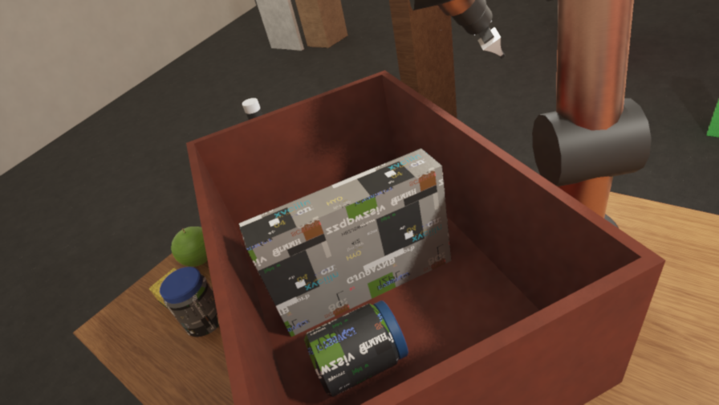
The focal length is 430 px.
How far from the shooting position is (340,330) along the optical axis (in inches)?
21.98

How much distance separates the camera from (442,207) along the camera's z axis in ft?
2.144

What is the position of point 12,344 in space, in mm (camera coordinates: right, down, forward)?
(-1404, 573, 1747)

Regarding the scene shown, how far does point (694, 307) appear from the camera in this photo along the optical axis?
0.585 m

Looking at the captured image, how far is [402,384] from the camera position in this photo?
0.353 meters

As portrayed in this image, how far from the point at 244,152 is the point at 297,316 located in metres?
0.334

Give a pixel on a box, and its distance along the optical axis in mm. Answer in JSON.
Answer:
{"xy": [351, 240], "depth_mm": 617}

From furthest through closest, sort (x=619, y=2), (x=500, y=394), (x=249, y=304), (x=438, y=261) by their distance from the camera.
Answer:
(x=438, y=261) → (x=249, y=304) → (x=619, y=2) → (x=500, y=394)

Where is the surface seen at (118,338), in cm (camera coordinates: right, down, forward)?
(-41.5, 23.4, 74.4)

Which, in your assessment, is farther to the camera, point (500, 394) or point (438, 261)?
point (438, 261)

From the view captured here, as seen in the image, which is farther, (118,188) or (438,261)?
(118,188)

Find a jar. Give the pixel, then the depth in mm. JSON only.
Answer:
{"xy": [355, 347], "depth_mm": 544}

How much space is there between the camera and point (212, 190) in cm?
73.9

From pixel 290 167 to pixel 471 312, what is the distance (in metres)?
0.446

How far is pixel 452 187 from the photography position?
74.0cm

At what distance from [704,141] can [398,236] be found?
1910mm

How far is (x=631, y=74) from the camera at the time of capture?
7.942 ft

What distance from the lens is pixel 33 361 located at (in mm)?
1656

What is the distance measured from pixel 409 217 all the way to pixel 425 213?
1.06 inches
